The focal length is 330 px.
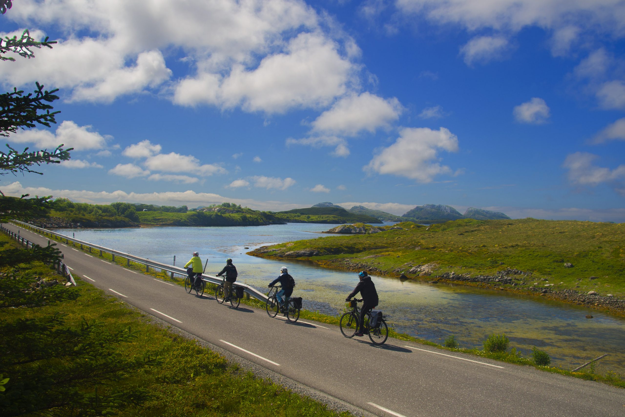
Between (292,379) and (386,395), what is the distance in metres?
2.71

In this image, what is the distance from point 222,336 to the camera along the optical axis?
13.5 metres

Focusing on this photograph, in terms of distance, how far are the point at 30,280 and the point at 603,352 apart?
2446 centimetres

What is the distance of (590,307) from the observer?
2802 centimetres

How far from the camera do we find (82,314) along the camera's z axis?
14.3m

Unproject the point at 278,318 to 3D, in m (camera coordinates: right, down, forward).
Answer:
(-1.78, 5.83, 17.39)

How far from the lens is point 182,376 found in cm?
923

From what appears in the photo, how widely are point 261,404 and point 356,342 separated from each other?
21.4ft

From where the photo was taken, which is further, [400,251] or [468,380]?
[400,251]

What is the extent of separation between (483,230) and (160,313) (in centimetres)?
7042

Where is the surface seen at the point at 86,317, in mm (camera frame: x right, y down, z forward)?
(-9722, 4680, 14117)

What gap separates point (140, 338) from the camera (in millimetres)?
11977

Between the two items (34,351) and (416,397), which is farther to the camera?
(416,397)

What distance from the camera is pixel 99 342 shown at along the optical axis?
4844 millimetres

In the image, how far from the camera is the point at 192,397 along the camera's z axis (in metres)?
8.12

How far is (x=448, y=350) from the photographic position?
13.4 m

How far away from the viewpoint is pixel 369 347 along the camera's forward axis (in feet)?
42.9

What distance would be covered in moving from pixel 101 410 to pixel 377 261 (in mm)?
49871

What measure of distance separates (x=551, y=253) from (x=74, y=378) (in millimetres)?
49436

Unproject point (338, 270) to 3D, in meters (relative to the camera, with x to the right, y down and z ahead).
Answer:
(4.01, 9.49, 50.66)

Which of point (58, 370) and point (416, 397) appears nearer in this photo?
point (58, 370)

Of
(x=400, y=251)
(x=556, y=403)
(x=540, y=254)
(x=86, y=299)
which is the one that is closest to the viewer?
(x=556, y=403)

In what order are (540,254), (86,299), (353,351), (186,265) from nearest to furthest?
1. (353,351)
2. (86,299)
3. (186,265)
4. (540,254)
